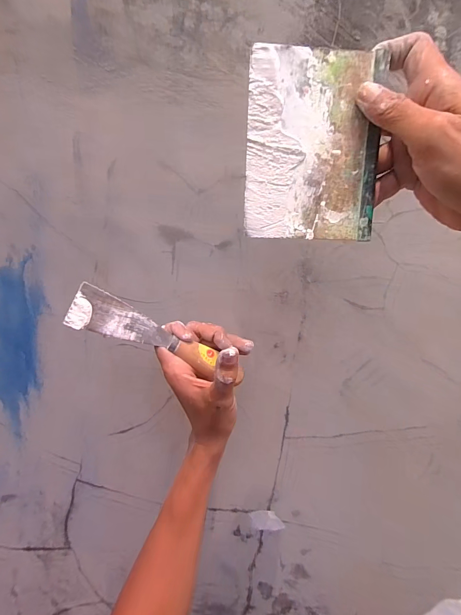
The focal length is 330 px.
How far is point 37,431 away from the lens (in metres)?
0.438

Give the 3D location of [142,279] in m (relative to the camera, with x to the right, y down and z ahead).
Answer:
(-0.096, -0.031, 0.359)

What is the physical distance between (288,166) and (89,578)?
0.665 meters

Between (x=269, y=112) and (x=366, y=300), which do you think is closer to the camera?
(x=269, y=112)

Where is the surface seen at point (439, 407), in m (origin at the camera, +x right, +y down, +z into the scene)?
(0.247, 0.119, 0.390)

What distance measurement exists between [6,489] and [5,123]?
47.2 centimetres

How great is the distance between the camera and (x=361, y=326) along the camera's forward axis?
0.368 m

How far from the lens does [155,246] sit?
1.146 feet

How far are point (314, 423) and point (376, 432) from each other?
0.255 feet

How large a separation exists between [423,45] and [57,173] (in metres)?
0.319

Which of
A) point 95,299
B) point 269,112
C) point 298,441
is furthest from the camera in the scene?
point 298,441

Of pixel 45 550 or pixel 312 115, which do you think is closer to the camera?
pixel 312 115

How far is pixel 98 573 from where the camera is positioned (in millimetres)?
527

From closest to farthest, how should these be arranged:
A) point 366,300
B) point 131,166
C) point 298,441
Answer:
point 131,166
point 366,300
point 298,441

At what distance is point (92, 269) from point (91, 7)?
232mm

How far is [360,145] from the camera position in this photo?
0.723ft

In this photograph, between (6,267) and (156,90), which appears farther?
(6,267)

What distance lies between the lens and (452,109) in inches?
7.12

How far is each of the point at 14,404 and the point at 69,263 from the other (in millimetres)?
208

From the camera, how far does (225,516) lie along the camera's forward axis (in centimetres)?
48.2

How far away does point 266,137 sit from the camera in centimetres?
21.5

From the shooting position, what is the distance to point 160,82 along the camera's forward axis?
298 millimetres

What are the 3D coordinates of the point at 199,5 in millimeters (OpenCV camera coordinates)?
(-26, -253, 277)
